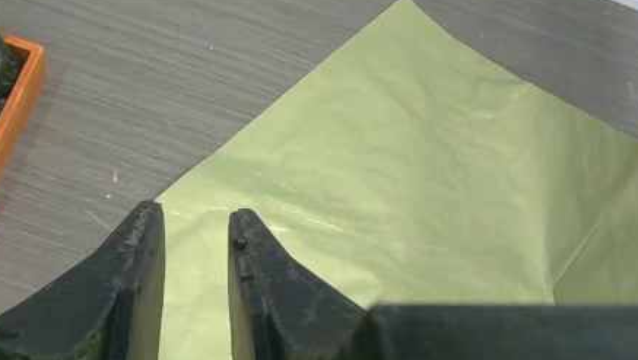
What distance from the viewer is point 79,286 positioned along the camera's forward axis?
91mm

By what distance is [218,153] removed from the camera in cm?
50.3

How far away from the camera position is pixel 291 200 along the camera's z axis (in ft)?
1.676

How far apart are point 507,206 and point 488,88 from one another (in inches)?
4.47

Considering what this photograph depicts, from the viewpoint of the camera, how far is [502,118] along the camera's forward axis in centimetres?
60.1

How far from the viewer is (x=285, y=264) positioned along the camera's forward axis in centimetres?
10.7

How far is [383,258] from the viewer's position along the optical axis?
52.1 cm

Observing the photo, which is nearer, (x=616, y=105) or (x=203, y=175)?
(x=203, y=175)

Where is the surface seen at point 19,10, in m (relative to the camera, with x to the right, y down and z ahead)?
(-0.248, -0.141, 0.485)

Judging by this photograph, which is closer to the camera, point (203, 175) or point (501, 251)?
point (203, 175)

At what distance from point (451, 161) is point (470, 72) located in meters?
0.097

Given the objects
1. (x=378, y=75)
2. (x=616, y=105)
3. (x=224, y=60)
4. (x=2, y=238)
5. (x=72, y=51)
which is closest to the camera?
(x=2, y=238)

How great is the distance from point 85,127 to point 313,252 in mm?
203

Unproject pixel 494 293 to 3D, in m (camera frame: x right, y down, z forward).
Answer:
(0.136, 0.090, 0.544)

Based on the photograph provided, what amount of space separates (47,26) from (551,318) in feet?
1.727

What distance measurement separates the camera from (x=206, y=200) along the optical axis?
0.485 m

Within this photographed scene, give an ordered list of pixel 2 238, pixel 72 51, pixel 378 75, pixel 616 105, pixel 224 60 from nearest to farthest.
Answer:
pixel 2 238, pixel 72 51, pixel 224 60, pixel 378 75, pixel 616 105

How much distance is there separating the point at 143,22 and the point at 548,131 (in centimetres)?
37.0

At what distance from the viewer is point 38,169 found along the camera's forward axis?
0.448 m

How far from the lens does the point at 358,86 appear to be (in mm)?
571

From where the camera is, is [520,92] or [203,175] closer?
[203,175]

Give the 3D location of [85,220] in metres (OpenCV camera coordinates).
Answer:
(-0.173, 0.031, 0.448)
